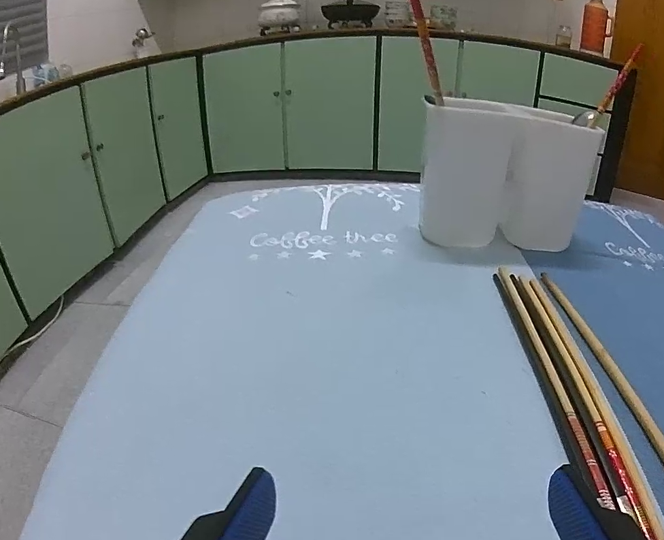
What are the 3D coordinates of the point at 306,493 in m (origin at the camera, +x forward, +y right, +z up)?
(0.166, -0.014, -0.097)

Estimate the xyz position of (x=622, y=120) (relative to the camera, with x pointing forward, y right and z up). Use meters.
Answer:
(1.559, 1.313, 0.807)

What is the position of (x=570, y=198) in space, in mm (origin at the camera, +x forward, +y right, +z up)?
(318, 201, 71)

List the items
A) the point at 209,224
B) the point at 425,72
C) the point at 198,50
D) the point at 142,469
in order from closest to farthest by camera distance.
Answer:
the point at 142,469
the point at 209,224
the point at 425,72
the point at 198,50

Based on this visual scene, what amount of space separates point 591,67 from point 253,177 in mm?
1807

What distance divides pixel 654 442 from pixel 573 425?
0.05m

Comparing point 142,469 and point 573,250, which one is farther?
point 573,250

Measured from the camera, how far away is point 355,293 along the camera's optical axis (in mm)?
299

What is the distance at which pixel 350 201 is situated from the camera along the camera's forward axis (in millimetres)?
444

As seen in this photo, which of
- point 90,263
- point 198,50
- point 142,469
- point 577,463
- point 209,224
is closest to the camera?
point 577,463

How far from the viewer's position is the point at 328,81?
1.91 meters

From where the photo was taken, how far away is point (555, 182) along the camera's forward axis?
12.22 inches

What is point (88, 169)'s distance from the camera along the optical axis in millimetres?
1364

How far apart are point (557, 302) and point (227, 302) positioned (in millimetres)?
246

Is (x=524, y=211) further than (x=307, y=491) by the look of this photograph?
Yes

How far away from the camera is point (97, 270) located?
1.55 meters

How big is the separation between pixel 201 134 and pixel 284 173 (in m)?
0.53

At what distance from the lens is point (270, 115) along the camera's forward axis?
6.780 feet

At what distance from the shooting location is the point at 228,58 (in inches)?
76.56

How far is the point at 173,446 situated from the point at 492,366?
18.5 centimetres

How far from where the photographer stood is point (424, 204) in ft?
1.17

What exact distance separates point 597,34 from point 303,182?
1.69 m

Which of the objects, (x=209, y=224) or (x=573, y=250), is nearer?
(x=573, y=250)
